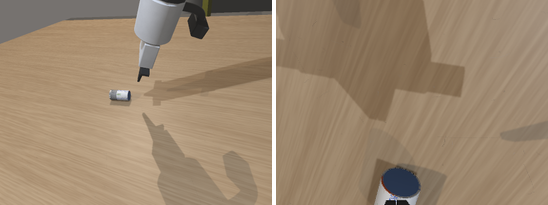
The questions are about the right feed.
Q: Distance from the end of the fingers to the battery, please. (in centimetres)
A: 4.8
